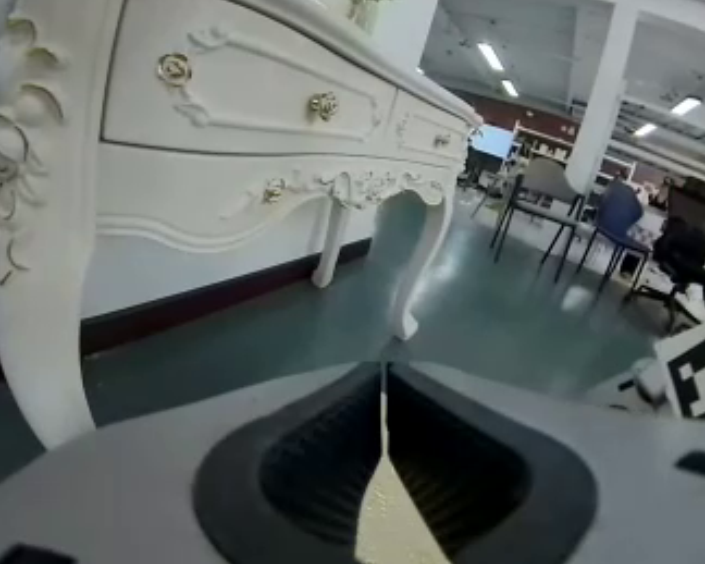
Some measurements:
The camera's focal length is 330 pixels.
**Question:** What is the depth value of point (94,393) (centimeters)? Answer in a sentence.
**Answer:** The range from the camera to point (94,393) is 64 cm.

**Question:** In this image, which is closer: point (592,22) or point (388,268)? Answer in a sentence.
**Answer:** Between point (592,22) and point (388,268), the one more in the foreground is point (388,268).

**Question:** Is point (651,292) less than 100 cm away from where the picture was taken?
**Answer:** No

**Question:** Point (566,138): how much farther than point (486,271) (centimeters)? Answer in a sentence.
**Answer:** Relative to point (486,271), point (566,138) is further back by 235 cm.

